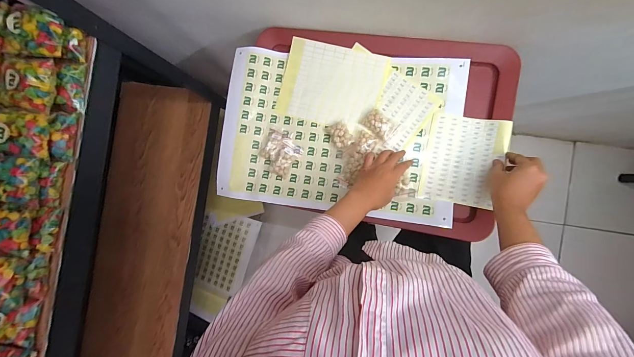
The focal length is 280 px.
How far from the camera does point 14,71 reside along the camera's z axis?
1.342ft

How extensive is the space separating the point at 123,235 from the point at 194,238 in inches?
9.35

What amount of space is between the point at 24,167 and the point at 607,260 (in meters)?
1.720

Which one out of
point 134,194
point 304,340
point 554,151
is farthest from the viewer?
point 554,151

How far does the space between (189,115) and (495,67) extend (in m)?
0.782

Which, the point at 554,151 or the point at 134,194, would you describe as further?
the point at 554,151

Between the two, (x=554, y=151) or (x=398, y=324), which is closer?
(x=398, y=324)

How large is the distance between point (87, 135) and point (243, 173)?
10.58 inches

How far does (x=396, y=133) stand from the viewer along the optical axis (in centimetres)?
56.2

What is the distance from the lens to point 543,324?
284 mm

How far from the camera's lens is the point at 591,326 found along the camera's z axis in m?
0.261

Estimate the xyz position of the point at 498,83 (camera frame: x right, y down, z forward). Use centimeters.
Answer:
(34.3, -18.0, 53.3)

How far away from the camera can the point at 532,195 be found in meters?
0.435

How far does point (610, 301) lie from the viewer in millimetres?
1101

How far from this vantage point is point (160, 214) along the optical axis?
851mm

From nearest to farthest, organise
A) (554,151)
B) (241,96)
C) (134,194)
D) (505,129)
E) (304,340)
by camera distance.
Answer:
1. (304,340)
2. (505,129)
3. (241,96)
4. (134,194)
5. (554,151)

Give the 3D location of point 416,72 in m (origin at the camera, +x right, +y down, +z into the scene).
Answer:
(0.200, -0.212, 0.564)

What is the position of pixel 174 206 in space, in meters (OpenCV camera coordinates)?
(-0.420, 0.080, 0.841)

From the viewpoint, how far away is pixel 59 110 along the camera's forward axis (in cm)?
44.7

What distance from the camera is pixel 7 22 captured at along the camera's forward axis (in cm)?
41.1

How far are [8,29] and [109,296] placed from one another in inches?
30.67

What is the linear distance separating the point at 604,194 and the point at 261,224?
4.463 ft

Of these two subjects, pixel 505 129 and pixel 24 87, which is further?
pixel 505 129
